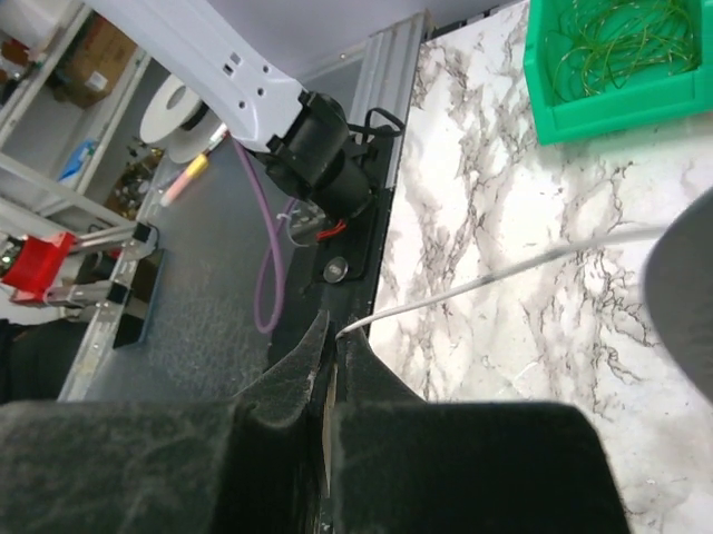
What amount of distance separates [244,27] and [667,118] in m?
0.594

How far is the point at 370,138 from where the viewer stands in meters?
0.528

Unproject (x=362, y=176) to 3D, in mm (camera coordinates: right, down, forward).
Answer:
(3, -100, 467)

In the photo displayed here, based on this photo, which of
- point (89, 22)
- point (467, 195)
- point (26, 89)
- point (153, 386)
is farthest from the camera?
point (89, 22)

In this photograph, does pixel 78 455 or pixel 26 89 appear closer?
pixel 78 455

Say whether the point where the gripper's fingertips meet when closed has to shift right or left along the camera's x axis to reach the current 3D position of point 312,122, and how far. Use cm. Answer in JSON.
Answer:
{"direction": "left", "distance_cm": 3.6}

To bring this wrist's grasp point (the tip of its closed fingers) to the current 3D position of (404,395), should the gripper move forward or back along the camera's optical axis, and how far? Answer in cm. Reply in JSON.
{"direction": "back", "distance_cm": 6.8}

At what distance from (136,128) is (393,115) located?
2.083m

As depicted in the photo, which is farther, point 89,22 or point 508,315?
point 89,22

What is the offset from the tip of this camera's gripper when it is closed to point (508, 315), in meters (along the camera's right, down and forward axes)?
(0.124, 0.016, 0.197)

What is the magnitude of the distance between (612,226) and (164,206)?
2.373ft

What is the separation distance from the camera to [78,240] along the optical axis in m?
0.902

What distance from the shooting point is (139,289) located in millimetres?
705

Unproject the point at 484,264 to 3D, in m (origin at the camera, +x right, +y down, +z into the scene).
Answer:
(0.107, -0.005, 0.378)

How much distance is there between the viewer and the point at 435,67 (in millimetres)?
527

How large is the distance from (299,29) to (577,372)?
0.609 meters

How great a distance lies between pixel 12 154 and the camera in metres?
2.032

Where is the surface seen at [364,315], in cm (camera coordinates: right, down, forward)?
(0.5, 4.4, 42.8)

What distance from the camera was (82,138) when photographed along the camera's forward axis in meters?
2.070

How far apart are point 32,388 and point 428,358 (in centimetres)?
85.9

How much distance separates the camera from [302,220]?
542 millimetres

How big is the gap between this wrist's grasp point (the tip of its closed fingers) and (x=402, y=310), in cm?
25.8

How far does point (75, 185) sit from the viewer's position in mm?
1829

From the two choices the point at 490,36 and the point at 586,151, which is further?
the point at 490,36

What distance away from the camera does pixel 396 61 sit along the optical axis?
0.578 metres

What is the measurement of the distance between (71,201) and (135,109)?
0.633m

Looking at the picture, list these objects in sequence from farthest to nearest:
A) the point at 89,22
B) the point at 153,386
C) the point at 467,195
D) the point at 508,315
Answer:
1. the point at 89,22
2. the point at 153,386
3. the point at 467,195
4. the point at 508,315
